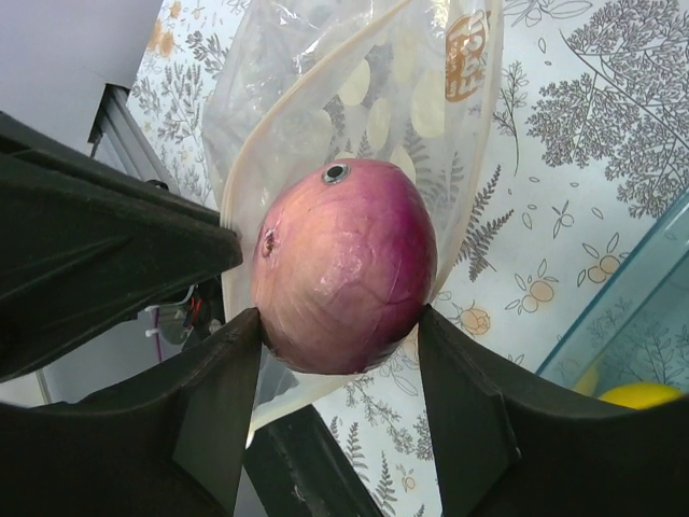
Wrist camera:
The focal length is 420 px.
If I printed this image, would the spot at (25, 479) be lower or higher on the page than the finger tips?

Lower

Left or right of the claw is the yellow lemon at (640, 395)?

Right

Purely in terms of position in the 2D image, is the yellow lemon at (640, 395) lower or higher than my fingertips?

Lower

